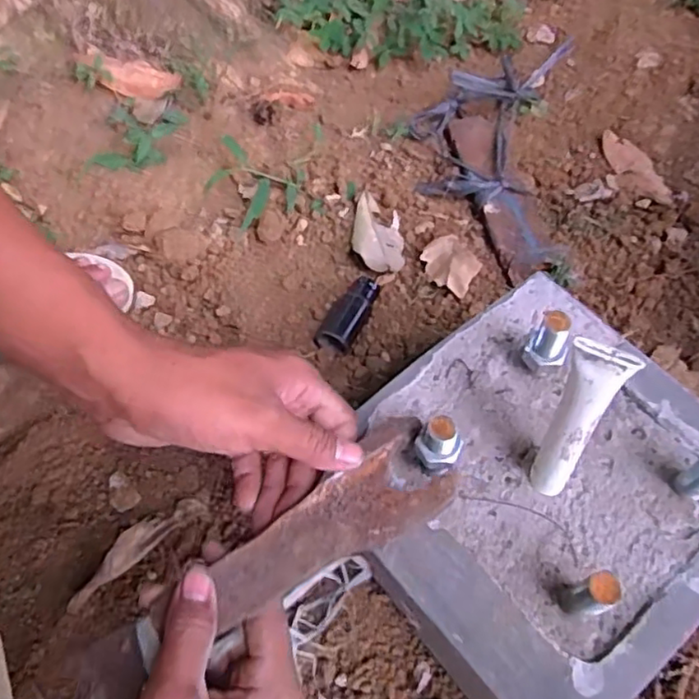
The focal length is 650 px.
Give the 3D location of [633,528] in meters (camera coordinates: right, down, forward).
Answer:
(0.156, 0.098, 0.353)

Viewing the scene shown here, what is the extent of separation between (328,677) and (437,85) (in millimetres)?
666

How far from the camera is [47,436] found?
51.2 centimetres

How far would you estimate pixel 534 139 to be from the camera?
0.739 metres

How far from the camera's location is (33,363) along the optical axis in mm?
310

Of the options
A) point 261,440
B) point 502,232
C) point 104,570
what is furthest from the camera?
point 502,232

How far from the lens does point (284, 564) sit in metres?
0.330

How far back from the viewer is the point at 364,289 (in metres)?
0.572

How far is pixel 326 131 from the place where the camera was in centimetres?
71.4

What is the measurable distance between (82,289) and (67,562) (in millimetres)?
258

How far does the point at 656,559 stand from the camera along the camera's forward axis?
344mm

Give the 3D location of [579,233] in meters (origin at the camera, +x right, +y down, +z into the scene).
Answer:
(0.226, -0.114, 0.634)

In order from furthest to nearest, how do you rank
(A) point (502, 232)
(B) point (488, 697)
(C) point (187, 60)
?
1. (C) point (187, 60)
2. (A) point (502, 232)
3. (B) point (488, 697)

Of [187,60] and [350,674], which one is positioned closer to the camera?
[350,674]

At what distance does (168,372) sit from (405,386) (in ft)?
0.518

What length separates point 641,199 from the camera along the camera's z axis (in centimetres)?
66.2

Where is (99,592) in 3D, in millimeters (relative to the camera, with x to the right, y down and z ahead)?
(-179, 174, 462)

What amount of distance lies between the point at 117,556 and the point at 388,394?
0.234m

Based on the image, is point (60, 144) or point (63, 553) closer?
point (63, 553)

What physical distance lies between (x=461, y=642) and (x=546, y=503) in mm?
89

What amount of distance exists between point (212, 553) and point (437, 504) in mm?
121

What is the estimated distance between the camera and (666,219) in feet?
2.123

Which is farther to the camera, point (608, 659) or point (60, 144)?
point (60, 144)
